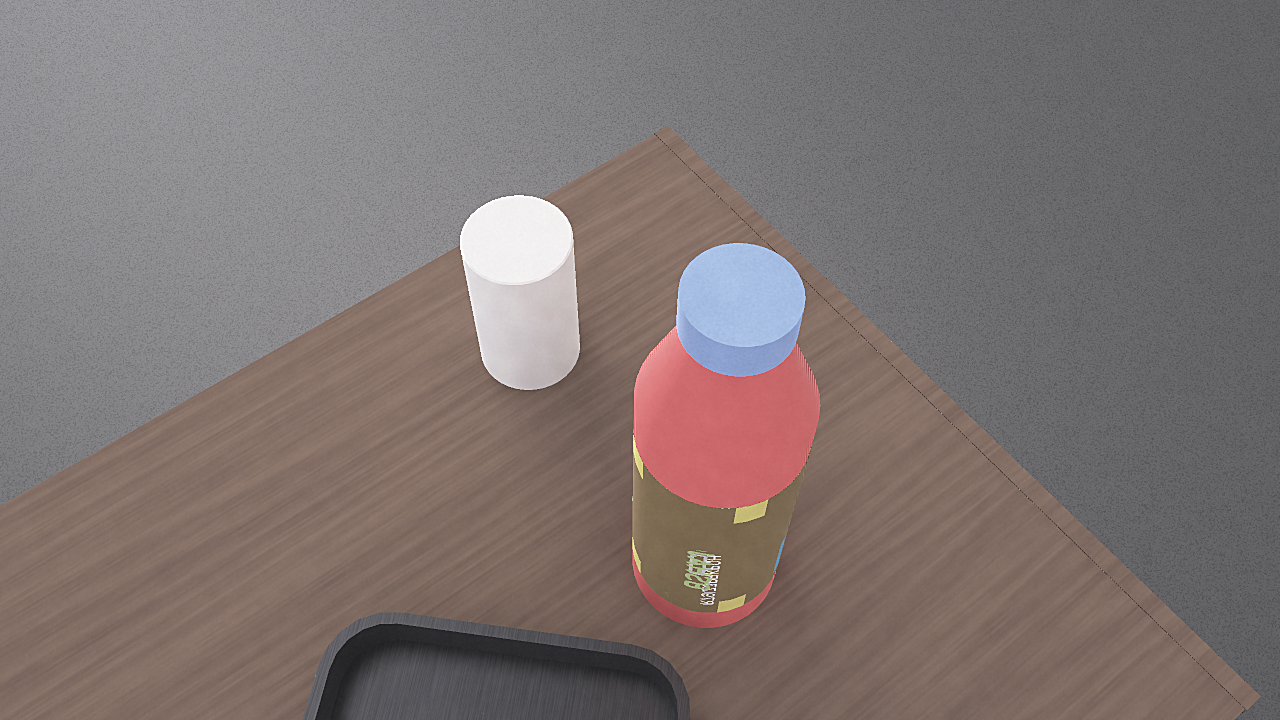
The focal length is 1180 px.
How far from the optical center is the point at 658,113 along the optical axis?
1534mm

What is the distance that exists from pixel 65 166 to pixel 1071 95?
1.297m

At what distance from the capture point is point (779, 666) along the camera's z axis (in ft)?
1.295

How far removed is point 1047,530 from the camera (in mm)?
422

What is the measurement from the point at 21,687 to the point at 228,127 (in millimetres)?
1240

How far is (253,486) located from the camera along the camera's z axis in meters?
0.428

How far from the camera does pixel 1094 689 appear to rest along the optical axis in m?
0.392

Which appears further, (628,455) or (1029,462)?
(1029,462)

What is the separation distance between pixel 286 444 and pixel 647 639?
0.501ft

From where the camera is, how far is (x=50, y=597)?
40.5cm

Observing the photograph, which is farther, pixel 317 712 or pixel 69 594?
pixel 69 594

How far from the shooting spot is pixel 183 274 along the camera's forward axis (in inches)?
54.74

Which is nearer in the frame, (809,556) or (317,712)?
(317,712)

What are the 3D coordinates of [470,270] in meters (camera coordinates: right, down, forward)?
(-0.057, -0.030, 0.397)

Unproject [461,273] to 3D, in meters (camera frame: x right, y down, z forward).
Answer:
(-0.073, -0.035, 0.480)

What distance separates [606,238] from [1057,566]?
216 mm

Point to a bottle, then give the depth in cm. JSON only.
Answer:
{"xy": [721, 437], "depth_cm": 29.8}

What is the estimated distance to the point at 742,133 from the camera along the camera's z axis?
1517 millimetres
